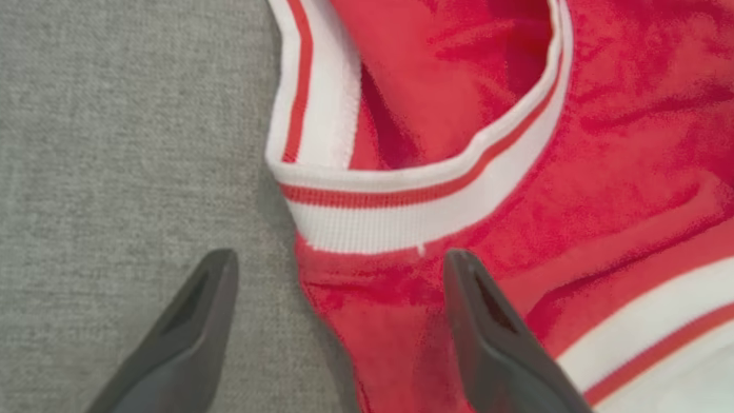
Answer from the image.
### Which one is farther, camera-wise: the garment at (598, 109) or point (262, 136)? Tell me briefly.
Farther: the garment at (598, 109)

### Let me know the depth of point (136, 196). Round it. Tell me briefly.
The camera is 11 cm from point (136, 196).

### Verify: point (472, 168) has smaller depth from the camera than point (667, 160). (Y/N)
Y.

### distance from camera to point (194, 135)? Round it. Tell me briefly.
12 cm or so.

### How far away does point (578, 117) sit from the point where this was shot? Round it. Tell me briefly.
About 15 cm.

### Where along the depth axis is point (319, 292), counting from the camera? Round it. Tell me briefly.
Point (319, 292) sits about 11 cm away.

